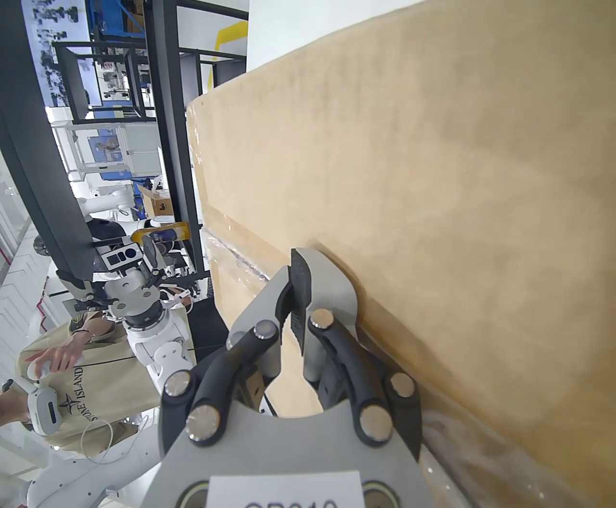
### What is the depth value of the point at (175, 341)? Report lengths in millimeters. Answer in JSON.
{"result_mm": 453}

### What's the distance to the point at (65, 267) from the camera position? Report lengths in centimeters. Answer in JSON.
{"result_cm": 55}

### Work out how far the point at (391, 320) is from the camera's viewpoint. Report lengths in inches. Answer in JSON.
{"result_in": 4}

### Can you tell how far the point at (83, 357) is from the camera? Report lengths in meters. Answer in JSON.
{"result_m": 0.73}

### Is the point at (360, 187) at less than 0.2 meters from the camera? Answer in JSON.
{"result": true}

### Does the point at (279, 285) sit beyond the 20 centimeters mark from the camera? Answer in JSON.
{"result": false}

